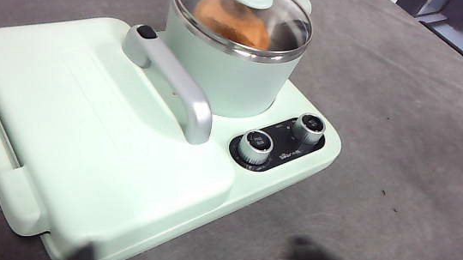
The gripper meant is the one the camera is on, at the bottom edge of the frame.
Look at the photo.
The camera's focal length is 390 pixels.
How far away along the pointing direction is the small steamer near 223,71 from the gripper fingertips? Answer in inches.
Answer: 11 inches
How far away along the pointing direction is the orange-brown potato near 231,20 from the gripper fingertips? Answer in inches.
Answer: 13 inches
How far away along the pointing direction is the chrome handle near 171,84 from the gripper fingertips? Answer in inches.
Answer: 10 inches
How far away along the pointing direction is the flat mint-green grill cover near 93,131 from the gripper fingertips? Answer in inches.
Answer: 9 inches
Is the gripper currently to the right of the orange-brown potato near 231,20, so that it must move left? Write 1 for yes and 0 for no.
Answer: 0
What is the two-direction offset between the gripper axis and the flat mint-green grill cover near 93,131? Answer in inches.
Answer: 3 inches to the left, 1 inch down
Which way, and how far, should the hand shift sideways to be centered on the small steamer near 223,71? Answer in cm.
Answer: 3 centimeters to the right
